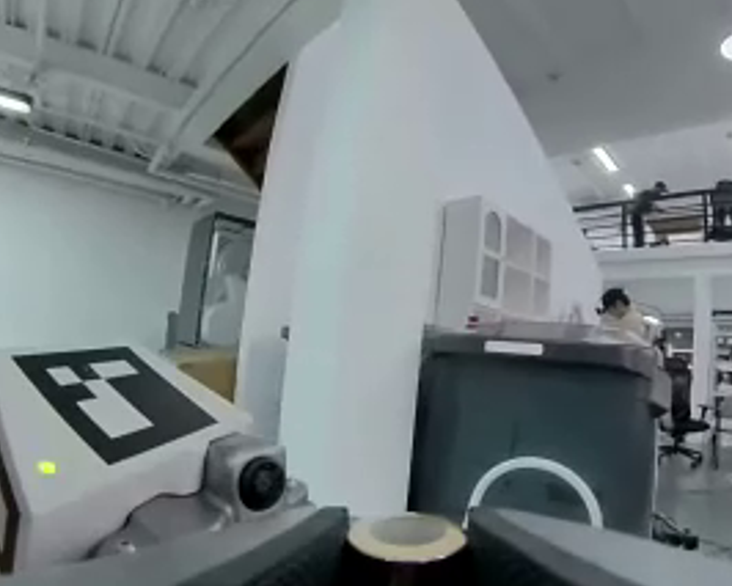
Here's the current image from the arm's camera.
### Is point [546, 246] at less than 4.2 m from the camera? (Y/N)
Y

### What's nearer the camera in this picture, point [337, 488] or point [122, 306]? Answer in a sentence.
Point [337, 488] is closer to the camera.

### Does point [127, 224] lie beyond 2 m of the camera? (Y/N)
Y

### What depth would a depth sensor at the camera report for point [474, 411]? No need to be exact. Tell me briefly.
0.9 m.

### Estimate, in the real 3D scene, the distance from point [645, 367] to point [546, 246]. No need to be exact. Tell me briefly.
Somewhere around 2.2 m.

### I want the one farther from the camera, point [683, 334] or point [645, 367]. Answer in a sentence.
Point [683, 334] is farther.

